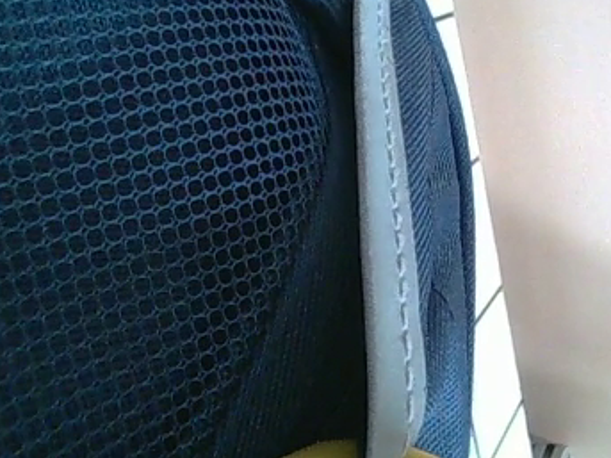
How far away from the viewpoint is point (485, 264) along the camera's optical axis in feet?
1.63

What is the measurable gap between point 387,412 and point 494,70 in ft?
1.64

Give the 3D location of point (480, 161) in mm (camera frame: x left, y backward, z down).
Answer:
(-143, -569, -55)

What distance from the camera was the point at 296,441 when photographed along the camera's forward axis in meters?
0.10

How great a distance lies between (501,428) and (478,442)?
45 mm

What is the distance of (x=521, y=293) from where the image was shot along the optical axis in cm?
59.7

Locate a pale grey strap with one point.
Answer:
[387,234]

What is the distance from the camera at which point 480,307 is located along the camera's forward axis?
484mm

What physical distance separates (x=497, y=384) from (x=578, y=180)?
171 mm

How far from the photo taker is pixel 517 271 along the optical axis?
1.940 feet

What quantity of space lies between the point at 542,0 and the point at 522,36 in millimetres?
29

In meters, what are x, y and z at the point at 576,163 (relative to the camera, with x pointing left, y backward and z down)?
(-0.211, -0.536, -0.051)

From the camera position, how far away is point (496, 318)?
510 mm

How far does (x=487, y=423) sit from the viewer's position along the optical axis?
48.6 centimetres

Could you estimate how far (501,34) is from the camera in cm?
52.6
